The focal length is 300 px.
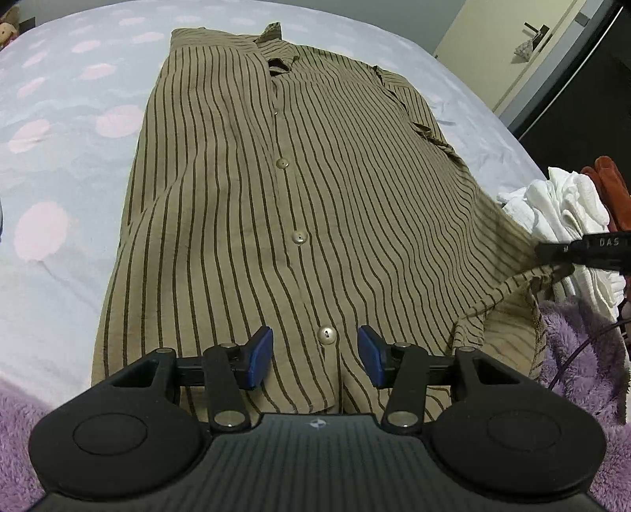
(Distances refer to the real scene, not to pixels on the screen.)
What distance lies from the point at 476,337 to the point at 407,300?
3.14 inches

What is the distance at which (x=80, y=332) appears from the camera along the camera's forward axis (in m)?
0.156

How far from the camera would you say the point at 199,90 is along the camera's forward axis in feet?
0.889

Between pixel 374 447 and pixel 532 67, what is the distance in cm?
200.3

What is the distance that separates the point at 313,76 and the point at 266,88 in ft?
0.401

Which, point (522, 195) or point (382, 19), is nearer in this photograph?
point (522, 195)

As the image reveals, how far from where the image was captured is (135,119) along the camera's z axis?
26.5 centimetres

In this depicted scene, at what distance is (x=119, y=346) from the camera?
135 millimetres

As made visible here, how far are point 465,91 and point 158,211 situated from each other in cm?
99.1

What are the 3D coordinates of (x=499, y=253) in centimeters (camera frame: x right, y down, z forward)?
(21.9, -1.6, 30.9)

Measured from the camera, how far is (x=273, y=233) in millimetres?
233

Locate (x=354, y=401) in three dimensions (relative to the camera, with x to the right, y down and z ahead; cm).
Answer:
(2.4, 9.0, 18.1)

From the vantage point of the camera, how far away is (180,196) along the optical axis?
19.8cm

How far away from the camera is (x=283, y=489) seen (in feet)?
0.134

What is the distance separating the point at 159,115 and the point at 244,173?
116 mm

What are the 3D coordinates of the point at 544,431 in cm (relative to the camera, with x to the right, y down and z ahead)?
(5.0, 3.7, 4.3)

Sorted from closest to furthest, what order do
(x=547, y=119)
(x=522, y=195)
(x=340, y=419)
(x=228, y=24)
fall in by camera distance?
(x=340, y=419) → (x=522, y=195) → (x=228, y=24) → (x=547, y=119)

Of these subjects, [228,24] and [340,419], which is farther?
[228,24]

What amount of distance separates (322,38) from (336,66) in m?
0.258

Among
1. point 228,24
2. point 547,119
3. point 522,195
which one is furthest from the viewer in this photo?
point 547,119

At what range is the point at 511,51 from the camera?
3.744ft

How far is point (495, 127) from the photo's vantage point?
0.668m

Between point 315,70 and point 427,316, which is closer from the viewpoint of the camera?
point 427,316
